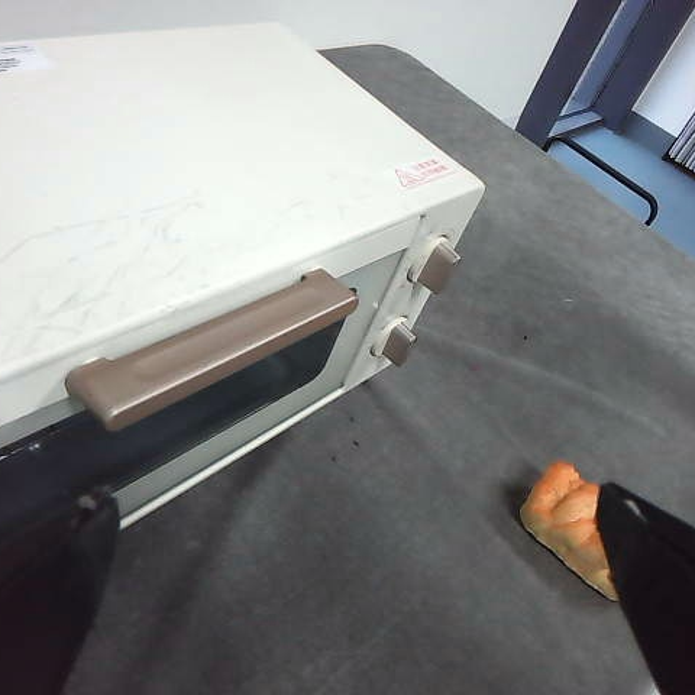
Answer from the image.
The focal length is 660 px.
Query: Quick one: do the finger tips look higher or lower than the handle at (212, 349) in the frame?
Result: lower
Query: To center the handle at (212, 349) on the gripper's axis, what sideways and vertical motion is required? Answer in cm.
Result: left by 6.2 centimeters, down by 2.4 centimeters
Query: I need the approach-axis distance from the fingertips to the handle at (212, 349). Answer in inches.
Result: 5.8 inches
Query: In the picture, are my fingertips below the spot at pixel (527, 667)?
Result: no
